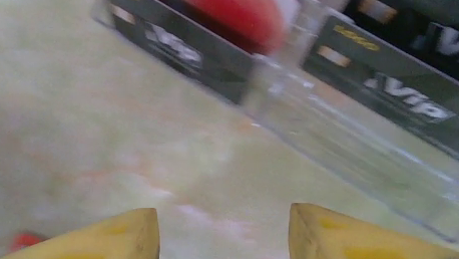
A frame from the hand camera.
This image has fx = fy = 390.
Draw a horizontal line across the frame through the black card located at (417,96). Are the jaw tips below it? Yes.
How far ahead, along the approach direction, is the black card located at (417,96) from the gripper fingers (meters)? 0.060 m.
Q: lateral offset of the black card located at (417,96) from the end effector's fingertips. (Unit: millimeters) Right: 74 mm.
